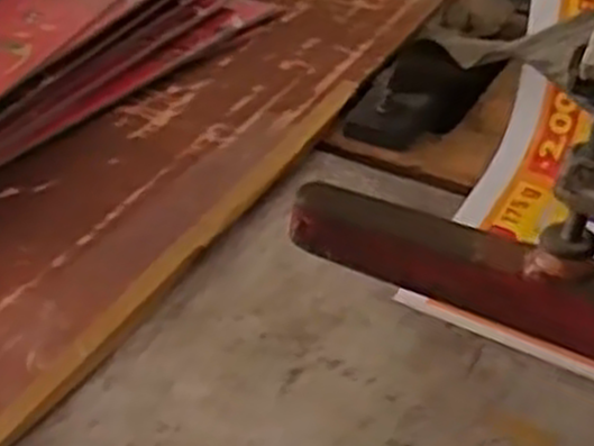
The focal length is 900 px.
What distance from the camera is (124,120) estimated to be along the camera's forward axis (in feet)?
2.42

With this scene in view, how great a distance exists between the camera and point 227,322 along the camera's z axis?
57.3 cm

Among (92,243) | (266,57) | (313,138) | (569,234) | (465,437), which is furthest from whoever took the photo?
(266,57)

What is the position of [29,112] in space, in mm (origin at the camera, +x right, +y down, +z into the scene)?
(-215, -89, 699)

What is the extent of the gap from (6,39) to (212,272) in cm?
29.1

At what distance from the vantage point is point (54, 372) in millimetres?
515

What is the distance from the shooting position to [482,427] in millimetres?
517

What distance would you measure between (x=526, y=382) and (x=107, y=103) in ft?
1.32

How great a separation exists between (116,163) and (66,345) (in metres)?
0.20

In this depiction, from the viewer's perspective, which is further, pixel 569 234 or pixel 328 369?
pixel 328 369

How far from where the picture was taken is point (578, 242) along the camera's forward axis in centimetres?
41.3

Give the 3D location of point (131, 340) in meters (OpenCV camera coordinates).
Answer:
(-0.104, 0.074, 0.550)

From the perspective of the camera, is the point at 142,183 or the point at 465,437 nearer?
the point at 465,437

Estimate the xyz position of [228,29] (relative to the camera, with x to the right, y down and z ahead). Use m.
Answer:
(-0.067, -0.179, 0.847)

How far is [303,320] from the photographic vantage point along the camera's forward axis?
1.888ft

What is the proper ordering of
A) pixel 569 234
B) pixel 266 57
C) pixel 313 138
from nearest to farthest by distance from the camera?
pixel 569 234 < pixel 313 138 < pixel 266 57

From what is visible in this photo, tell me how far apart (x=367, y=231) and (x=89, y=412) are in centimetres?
18.9

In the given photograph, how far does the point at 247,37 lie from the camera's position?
842mm

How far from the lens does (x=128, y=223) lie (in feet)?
2.07

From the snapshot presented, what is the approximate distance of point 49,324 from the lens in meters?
0.55

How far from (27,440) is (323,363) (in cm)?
18.2

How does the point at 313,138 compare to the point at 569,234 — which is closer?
the point at 569,234

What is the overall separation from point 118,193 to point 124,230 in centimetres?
4.6
